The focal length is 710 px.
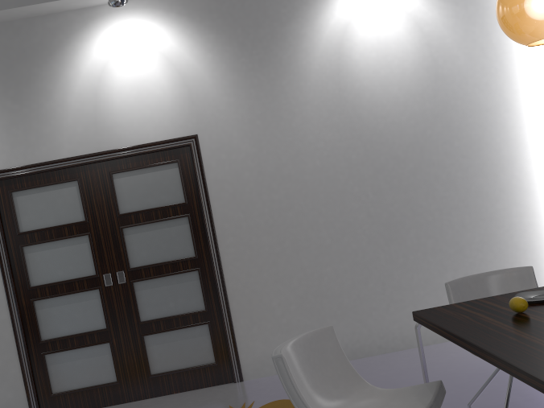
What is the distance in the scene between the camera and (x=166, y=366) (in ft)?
19.0

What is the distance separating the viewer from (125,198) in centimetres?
579

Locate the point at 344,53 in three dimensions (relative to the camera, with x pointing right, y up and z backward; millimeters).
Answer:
(589, 1219, -5906)

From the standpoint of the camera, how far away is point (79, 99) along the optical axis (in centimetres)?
573

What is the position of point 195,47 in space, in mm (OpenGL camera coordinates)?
(-621, 1254, -5807)

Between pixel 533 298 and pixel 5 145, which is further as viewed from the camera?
pixel 5 145

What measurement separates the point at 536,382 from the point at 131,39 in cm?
450

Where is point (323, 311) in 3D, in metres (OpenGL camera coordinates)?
(0.43, -0.89, -5.88)

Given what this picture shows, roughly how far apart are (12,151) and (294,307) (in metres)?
2.60

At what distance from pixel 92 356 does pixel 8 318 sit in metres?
0.75

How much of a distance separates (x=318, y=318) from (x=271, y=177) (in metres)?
1.22

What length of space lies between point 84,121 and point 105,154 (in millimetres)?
315

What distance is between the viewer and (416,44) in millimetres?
5952

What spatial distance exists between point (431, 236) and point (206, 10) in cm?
260

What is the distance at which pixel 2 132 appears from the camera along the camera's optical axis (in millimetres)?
5676

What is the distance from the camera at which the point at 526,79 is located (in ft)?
19.8

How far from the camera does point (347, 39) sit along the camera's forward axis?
5.91 metres

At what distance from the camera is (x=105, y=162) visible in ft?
18.9

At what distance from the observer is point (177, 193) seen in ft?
19.1

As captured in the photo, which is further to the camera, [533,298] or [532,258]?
[532,258]
